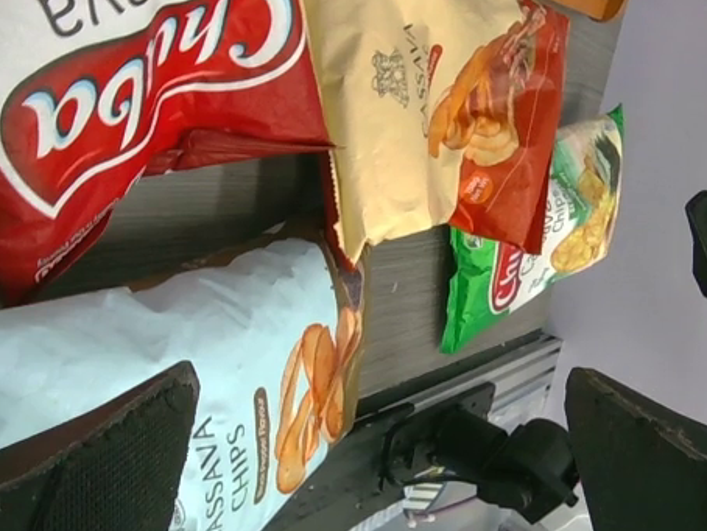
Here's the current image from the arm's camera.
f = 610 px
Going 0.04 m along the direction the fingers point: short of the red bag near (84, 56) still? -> yes
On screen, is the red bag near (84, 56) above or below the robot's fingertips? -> above
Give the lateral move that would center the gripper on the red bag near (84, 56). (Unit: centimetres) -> left: 9.1 cm
